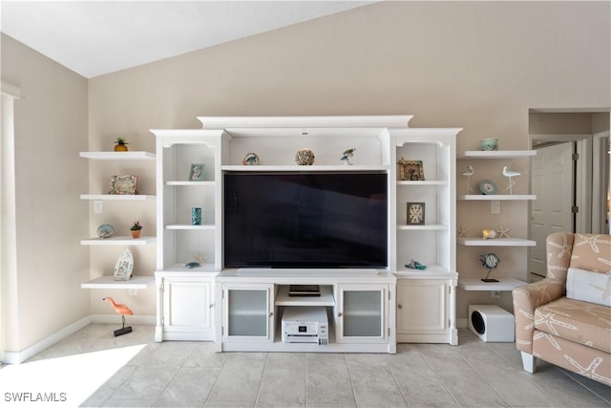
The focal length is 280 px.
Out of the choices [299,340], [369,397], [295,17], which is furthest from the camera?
[295,17]

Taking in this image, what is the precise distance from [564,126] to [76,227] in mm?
5650

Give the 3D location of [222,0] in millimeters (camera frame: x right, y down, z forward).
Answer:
(-655, -1613, 2199)

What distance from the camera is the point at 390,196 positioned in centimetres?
235

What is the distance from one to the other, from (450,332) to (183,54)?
3.53 metres

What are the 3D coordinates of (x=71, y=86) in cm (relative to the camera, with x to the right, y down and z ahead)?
(-218, -109, 258)

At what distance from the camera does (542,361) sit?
208cm

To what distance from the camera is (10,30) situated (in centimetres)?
203

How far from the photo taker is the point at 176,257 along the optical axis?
2689 millimetres

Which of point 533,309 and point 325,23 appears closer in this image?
point 533,309

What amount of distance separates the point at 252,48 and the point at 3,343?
3.20 metres

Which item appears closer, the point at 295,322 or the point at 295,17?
the point at 295,322

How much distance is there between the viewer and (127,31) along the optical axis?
2291mm

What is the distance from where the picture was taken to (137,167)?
2742 millimetres

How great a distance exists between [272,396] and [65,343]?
1.97 metres

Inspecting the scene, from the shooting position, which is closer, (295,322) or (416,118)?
(295,322)

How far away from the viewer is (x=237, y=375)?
6.36 ft

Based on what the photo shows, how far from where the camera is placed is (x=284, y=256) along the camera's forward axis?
7.97 ft

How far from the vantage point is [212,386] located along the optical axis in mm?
1824

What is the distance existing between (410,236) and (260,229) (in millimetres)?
1429

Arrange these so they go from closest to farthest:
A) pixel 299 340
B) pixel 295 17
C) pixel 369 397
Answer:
pixel 369 397
pixel 299 340
pixel 295 17

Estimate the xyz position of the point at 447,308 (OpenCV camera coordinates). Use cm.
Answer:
(119, 87, 233)

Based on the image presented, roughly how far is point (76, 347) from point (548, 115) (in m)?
5.67
